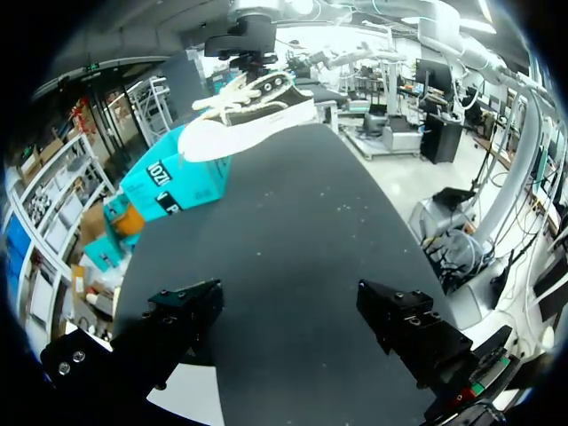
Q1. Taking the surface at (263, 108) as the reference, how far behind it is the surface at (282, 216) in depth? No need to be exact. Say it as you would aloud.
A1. Sixteen centimetres

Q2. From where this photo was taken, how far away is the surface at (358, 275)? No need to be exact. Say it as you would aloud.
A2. Twenty-seven centimetres

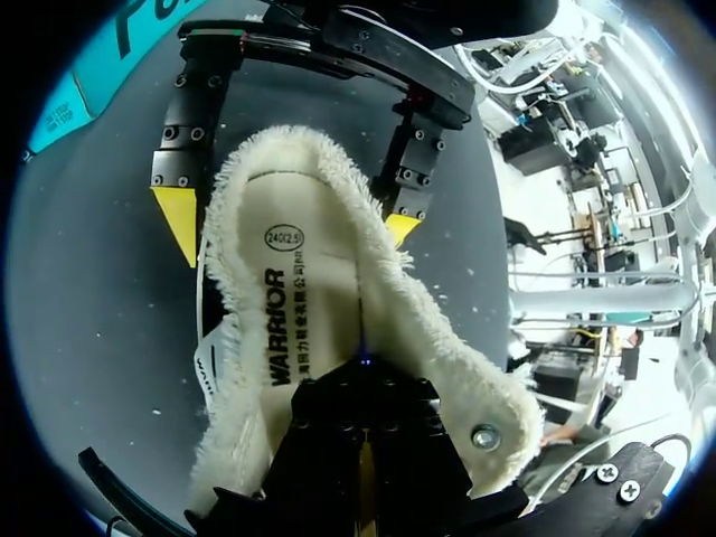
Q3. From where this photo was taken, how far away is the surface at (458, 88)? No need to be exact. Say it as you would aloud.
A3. Eight centimetres

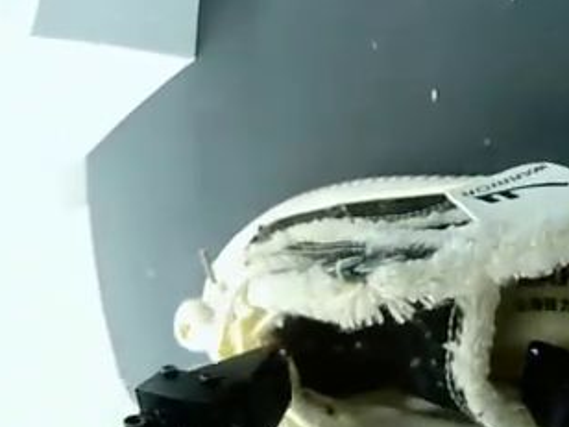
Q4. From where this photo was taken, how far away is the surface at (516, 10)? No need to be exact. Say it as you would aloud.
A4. Twelve centimetres

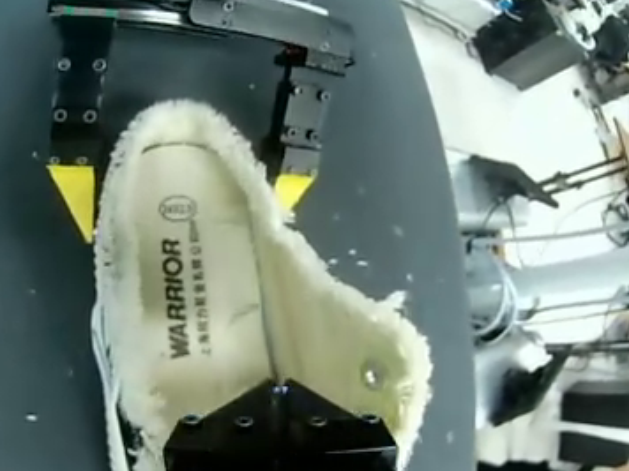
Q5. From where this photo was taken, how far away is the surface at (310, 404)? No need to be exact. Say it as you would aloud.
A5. Nine centimetres

